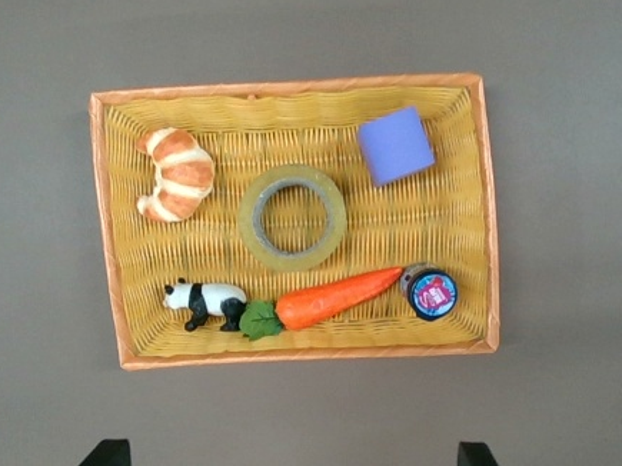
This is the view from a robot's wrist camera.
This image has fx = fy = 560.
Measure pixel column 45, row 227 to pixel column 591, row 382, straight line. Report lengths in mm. About 649 mm
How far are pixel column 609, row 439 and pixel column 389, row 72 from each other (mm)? About 494 mm
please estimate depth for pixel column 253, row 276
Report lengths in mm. About 624 mm
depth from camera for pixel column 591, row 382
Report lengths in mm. About 619 mm
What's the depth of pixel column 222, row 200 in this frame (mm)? About 626 mm
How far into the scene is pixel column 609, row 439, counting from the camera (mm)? About 620 mm
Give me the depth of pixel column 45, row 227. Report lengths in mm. About 634 mm
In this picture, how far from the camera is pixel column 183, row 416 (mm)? About 635 mm
